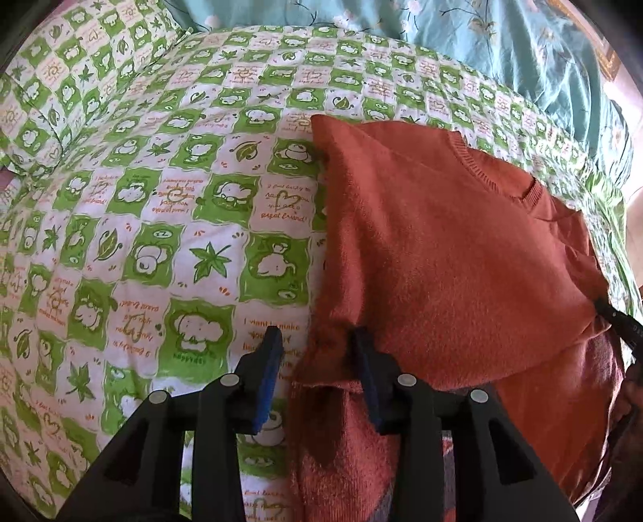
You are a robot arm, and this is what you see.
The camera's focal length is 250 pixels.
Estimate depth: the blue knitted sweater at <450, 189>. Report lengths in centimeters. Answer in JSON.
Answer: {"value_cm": null}
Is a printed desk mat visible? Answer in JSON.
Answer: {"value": false}
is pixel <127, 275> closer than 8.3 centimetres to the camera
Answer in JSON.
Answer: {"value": false}
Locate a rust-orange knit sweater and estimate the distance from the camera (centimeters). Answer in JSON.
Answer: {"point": [442, 249], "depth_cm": 13.4}
